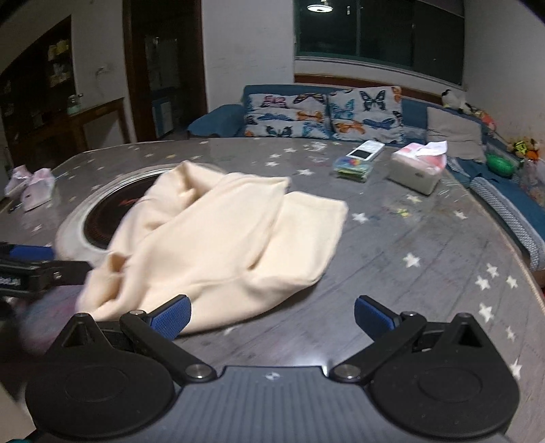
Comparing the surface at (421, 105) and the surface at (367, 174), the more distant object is the surface at (421, 105).
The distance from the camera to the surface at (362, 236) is 30 centimeters.
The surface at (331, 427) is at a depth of 4 centimeters.
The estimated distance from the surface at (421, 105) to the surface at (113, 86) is 278 centimeters.
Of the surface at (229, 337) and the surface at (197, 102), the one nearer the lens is the surface at (229, 337).
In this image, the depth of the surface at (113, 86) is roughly 176 centimeters.
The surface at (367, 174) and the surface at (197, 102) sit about 196 centimeters from each other.
